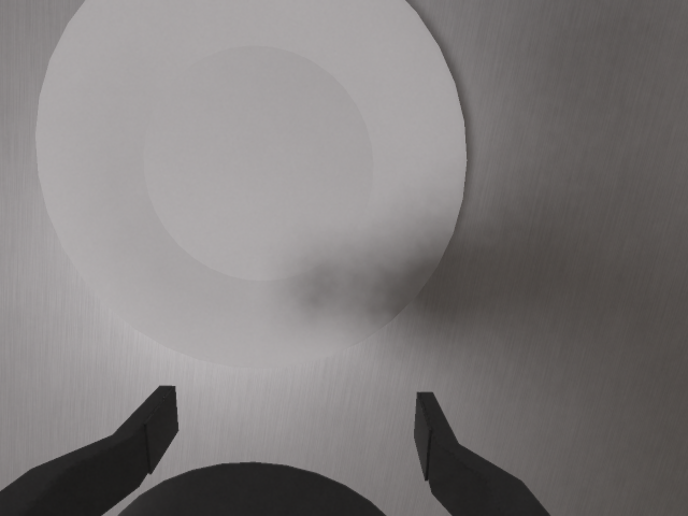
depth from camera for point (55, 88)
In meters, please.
around 0.248 m

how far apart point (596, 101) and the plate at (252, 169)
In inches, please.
around 9.1 in

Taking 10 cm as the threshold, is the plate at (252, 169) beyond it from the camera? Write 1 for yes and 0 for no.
1

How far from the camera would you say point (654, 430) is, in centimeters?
around 31.5 cm

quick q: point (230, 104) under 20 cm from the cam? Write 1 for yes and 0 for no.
0

